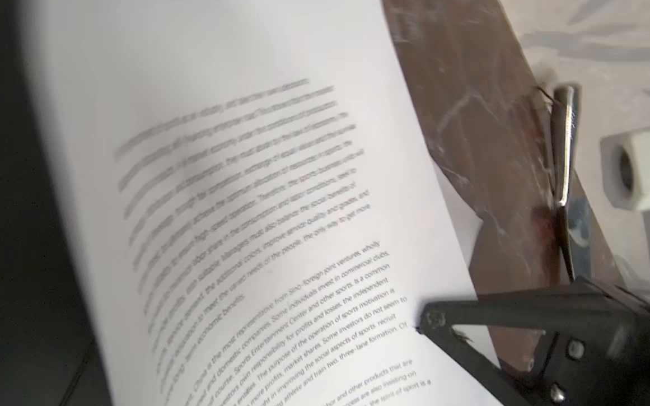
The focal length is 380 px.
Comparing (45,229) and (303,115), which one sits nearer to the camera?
(45,229)

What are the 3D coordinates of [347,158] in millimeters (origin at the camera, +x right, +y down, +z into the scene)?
(12, -23, 227)

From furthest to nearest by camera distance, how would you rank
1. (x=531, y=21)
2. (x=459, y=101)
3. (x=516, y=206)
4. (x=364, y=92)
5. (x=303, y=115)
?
(x=531, y=21) > (x=516, y=206) > (x=459, y=101) > (x=364, y=92) > (x=303, y=115)

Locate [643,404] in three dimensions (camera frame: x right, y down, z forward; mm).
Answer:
(124, 75, 162)

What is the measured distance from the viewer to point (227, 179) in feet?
0.59

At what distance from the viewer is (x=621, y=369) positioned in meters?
0.17

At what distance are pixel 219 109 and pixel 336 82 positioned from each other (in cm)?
8.1

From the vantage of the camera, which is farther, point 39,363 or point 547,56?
point 547,56

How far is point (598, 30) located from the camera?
1.675ft

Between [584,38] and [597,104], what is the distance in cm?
10.1

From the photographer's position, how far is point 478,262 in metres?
0.39

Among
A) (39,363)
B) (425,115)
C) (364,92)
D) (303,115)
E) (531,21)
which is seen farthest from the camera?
(531,21)

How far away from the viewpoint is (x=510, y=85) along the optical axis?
0.48 metres

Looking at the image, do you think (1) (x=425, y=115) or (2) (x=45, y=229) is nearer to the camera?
(2) (x=45, y=229)

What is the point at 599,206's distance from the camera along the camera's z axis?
2.343 feet

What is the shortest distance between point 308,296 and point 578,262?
487 millimetres

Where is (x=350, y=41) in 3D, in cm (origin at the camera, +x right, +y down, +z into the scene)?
(1.3, -9.3, 25.0)

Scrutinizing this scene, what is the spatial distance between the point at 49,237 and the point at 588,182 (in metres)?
0.76

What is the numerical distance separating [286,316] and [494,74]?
1.221 ft

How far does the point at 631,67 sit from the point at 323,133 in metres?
0.50

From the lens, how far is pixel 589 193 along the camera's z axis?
0.70m

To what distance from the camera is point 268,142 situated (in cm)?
19.7

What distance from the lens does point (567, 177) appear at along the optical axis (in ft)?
1.78
